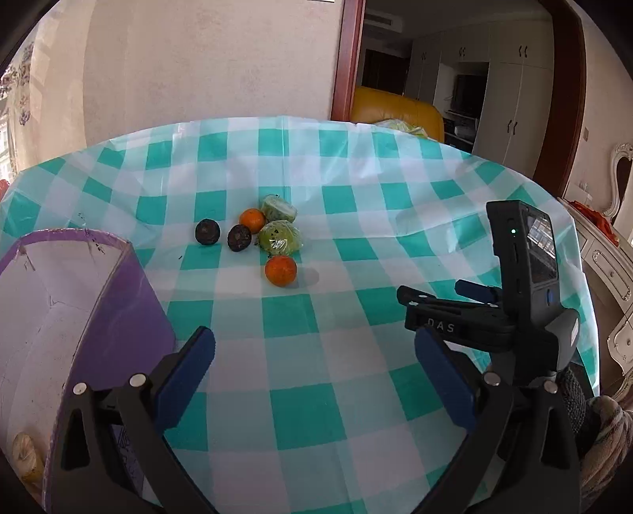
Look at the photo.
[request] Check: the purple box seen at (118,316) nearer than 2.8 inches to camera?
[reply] no
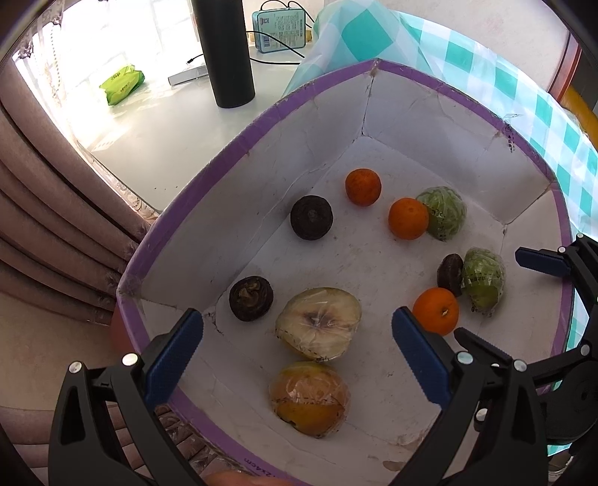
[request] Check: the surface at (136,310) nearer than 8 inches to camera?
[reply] yes
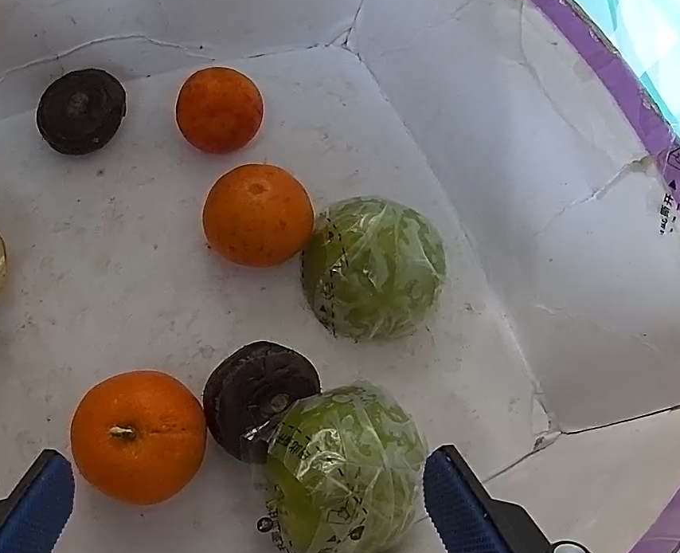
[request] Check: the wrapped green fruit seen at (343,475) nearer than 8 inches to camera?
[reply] yes
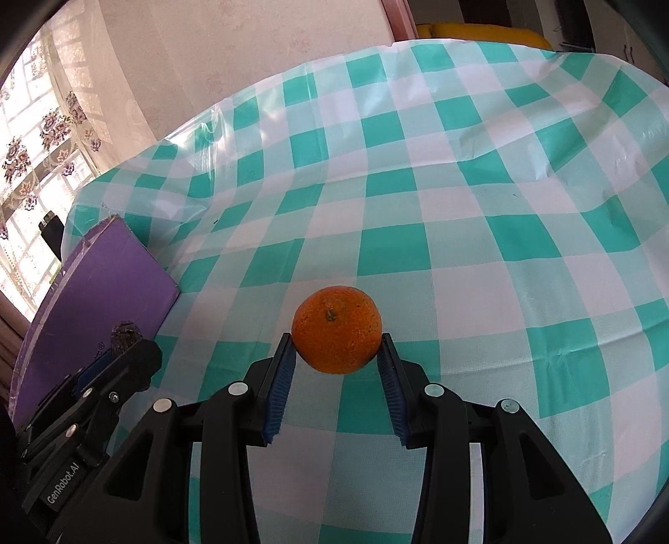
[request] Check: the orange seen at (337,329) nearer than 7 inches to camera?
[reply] yes
